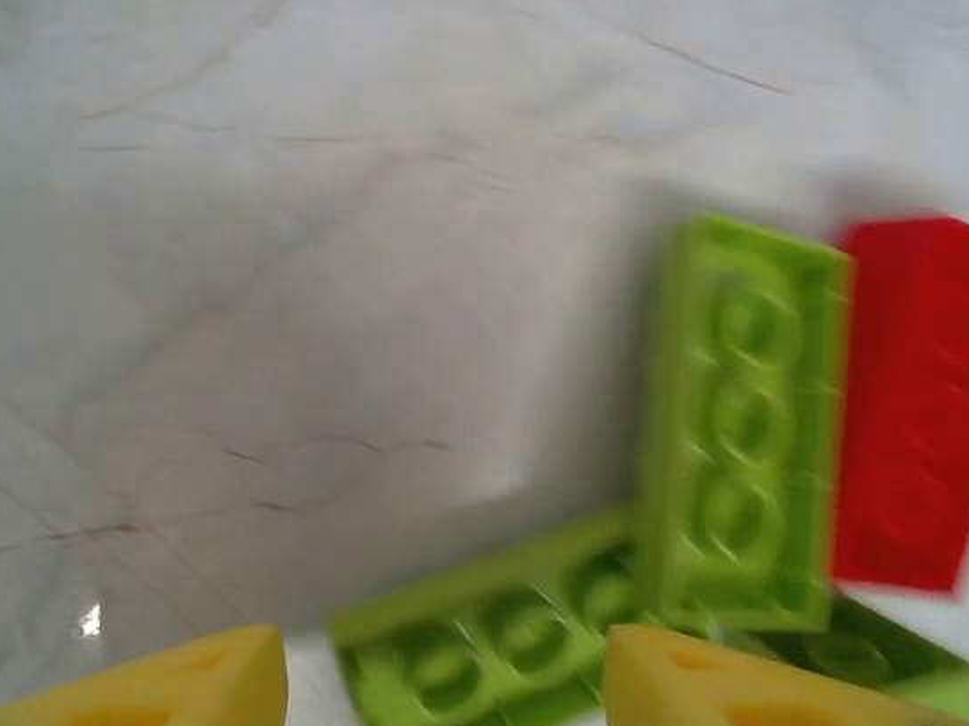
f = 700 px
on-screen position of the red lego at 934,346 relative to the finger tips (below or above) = above
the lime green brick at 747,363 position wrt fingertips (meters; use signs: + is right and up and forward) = (0.05, 0.03, 0.04)
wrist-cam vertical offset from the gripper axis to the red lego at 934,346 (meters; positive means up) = 0.03
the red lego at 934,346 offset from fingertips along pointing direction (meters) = 0.04
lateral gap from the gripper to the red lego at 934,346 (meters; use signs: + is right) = 0.08
